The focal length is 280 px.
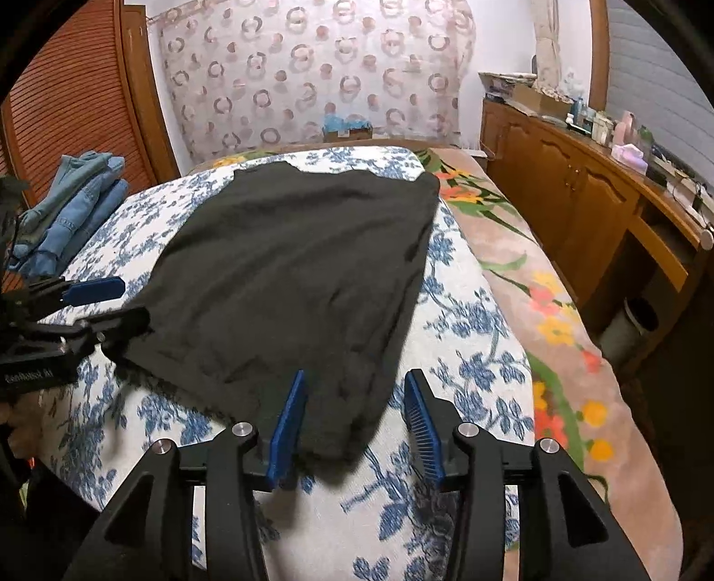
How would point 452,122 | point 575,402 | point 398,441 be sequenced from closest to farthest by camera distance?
point 398,441
point 575,402
point 452,122

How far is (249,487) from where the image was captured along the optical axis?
2.28 inches

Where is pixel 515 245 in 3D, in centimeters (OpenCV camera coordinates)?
(42.1, -12.5, 66.8)

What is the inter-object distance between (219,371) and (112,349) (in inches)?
3.40

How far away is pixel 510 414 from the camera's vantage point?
0.406ft

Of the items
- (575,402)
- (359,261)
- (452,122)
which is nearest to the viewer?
(359,261)

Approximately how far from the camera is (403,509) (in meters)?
0.10

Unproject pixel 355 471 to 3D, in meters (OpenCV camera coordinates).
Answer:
(-0.001, 0.083, 0.112)

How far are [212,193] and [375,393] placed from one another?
35.1 cm

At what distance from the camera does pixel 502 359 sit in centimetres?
14.8

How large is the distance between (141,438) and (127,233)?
0.33 m

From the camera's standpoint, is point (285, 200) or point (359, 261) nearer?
point (359, 261)

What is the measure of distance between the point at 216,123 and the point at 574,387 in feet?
8.24

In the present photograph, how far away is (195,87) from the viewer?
1498 mm

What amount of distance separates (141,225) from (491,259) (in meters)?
0.70

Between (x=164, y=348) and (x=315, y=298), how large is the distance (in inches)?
4.17

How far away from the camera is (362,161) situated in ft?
1.21

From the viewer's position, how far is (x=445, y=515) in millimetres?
93

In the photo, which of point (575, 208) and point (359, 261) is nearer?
point (359, 261)

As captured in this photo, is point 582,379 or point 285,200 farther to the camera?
point 582,379

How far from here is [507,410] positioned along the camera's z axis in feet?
0.41

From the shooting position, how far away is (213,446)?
6.4cm

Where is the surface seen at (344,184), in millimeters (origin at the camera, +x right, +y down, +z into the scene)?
(-13, -107, 273)
